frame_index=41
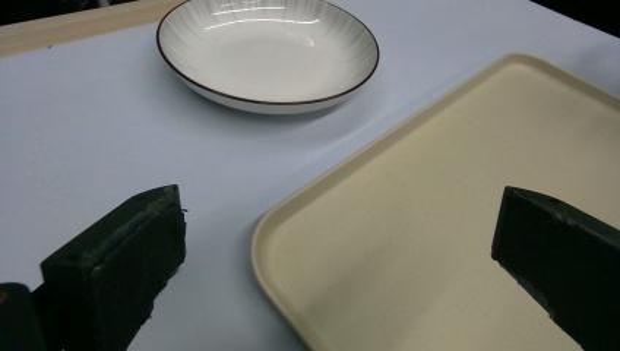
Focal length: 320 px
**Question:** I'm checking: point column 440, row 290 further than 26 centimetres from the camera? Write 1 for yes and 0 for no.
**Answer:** 0

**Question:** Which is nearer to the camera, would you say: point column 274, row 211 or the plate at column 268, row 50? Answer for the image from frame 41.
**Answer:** point column 274, row 211

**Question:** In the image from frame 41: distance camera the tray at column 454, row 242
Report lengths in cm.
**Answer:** 20.1

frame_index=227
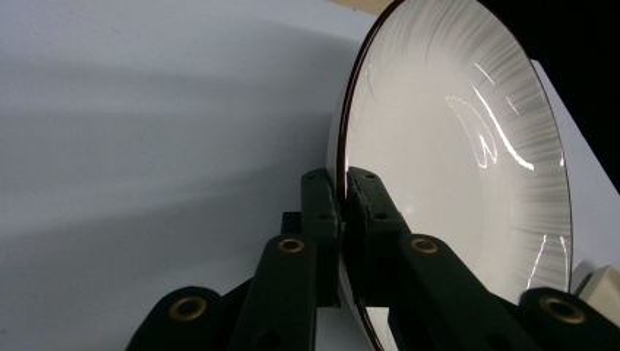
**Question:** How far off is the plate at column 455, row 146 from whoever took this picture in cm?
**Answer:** 19.9

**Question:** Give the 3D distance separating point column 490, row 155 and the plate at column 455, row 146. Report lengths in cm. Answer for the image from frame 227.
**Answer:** 2.7

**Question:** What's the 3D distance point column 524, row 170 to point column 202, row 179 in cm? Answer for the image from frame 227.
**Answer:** 19.6

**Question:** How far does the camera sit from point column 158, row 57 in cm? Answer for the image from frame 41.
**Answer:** 28.4

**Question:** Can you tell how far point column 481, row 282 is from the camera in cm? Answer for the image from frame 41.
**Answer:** 18.5

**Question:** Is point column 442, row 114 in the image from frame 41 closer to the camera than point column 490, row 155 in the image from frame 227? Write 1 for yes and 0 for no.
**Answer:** 0

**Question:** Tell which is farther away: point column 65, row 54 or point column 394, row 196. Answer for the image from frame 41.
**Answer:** point column 65, row 54

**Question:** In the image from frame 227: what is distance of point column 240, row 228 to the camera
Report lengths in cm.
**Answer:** 12.5

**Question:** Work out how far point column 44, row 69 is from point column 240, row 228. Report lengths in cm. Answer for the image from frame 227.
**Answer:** 8.8

